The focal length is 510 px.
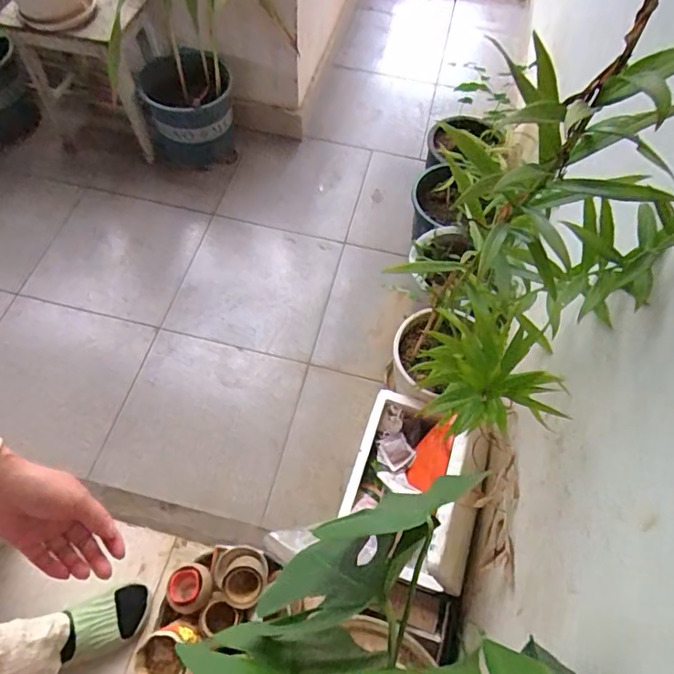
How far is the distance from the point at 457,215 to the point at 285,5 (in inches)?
26.16

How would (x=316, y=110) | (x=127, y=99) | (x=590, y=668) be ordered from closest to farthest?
(x=590, y=668) < (x=127, y=99) < (x=316, y=110)

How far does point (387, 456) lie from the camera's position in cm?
103.7

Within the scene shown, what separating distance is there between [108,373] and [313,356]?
0.504m

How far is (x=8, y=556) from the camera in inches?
42.56

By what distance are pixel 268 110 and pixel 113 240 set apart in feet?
1.953

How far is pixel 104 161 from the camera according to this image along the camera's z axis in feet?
4.972

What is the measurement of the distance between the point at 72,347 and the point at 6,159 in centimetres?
67.8

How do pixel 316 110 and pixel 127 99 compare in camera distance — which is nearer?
pixel 127 99

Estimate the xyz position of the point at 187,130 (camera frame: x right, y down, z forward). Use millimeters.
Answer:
(-407, -563, 1379)

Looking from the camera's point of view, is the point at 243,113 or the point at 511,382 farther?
the point at 243,113

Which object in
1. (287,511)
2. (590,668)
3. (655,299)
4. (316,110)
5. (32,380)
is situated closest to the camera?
(590,668)

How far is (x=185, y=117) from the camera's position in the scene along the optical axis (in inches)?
52.42

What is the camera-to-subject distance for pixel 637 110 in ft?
1.359

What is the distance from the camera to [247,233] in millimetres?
1485

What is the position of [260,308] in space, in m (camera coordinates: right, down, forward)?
(-0.202, -0.076, 1.348)

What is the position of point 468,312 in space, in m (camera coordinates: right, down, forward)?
(0.277, -0.051, 1.087)

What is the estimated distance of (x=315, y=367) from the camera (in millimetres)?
1275

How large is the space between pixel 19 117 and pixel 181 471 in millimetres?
1165

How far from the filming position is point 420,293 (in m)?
1.185

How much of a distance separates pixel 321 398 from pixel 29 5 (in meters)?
1.147

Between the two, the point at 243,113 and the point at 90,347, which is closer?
the point at 90,347

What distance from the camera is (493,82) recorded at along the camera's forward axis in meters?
1.280
